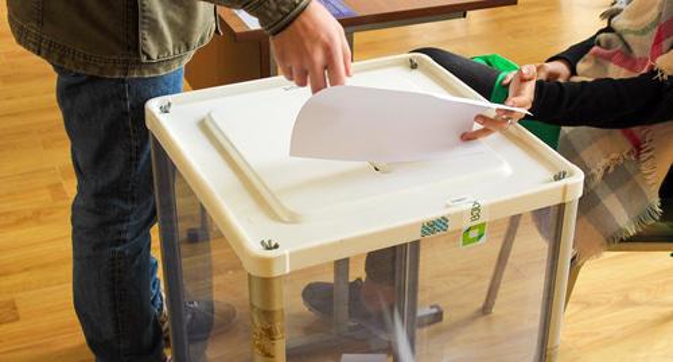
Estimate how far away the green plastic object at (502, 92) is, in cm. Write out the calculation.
Edge pixels: (489, 54), (554, 149)
True size ~ 17.6 cm
Size in pixels = sqrt((554 - 489)**2 + (149 - 54)**2) = 115 px
Focal length ~ 1430 px
Depth = focal length * true size / size in pixels = 1430 * 17.6 / 115 = 218.9 cm
